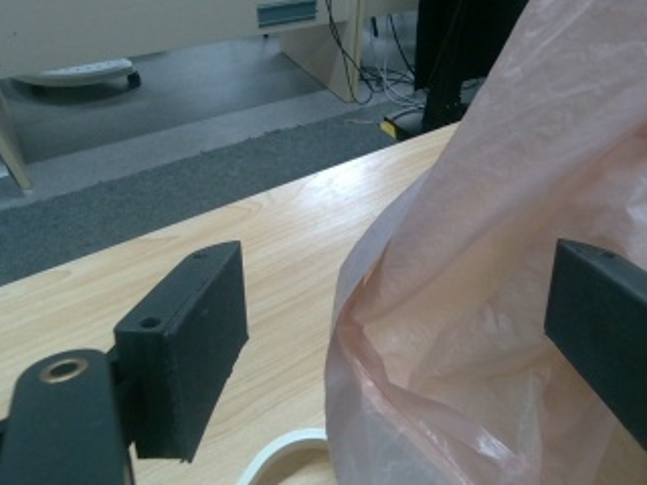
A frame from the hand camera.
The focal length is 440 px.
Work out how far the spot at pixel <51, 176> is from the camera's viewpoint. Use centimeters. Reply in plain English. The spot at pixel <51, 176> lies at roughly 140.2 cm from the camera.
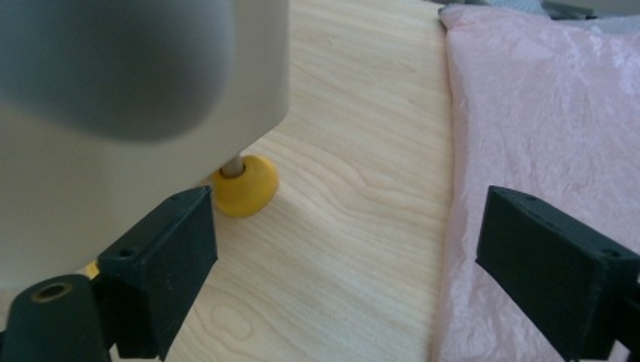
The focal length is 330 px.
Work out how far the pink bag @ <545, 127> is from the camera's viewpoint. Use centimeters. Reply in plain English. The pink bag @ <545, 127> lies at roughly 25.1 cm from the camera.
